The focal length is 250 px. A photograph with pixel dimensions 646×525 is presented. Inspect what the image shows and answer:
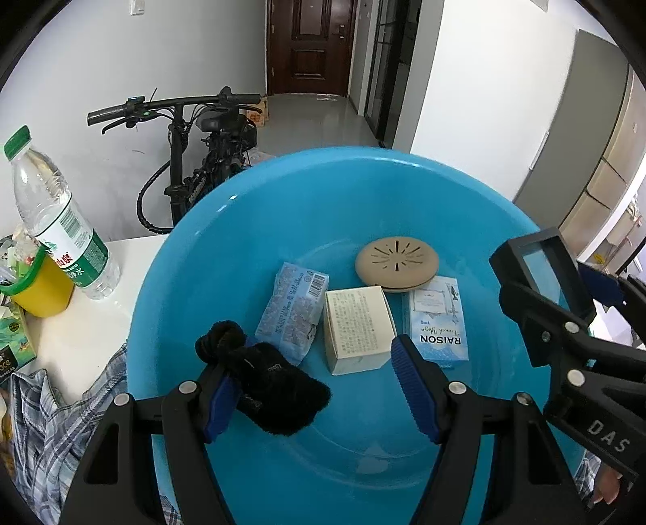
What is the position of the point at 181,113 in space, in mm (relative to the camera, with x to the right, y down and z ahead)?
(-361, -408, 462)

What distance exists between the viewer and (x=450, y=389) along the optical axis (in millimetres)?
71

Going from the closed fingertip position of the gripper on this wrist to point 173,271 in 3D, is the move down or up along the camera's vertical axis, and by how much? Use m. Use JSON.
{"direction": "up", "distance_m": 0.036}

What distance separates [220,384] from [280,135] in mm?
2382

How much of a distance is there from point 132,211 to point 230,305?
0.925 metres

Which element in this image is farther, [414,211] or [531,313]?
[414,211]

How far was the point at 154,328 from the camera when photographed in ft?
0.341

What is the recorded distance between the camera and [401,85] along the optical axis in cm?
146.8

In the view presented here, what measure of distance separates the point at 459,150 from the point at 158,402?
5.247 feet

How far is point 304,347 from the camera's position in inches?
7.27

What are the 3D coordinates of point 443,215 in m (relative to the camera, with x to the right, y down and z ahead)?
(0.126, -0.060, 0.232)

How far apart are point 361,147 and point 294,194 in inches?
3.56

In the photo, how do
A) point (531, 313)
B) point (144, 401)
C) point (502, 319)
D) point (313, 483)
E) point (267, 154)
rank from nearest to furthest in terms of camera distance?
point (144, 401) < point (531, 313) < point (313, 483) < point (502, 319) < point (267, 154)

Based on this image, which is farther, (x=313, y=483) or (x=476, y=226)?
(x=476, y=226)

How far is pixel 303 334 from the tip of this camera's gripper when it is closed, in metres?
0.058

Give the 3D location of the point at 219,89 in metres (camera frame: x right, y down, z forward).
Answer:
(-0.779, -1.380, 1.373)

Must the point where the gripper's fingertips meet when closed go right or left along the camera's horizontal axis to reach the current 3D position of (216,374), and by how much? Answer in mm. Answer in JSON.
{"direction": "left", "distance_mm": 39}

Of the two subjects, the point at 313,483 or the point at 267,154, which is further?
the point at 267,154

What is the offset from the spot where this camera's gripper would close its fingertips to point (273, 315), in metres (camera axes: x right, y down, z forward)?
(-0.039, -0.001, 0.063)

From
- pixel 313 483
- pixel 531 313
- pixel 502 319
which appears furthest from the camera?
pixel 502 319

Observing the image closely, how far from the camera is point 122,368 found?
16.3 centimetres

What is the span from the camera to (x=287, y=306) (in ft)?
0.643

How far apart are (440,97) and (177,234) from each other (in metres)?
1.361

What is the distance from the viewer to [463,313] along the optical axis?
0.223m

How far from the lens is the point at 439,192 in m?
0.223

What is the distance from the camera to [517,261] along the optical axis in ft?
0.324

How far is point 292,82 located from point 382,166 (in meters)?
3.811
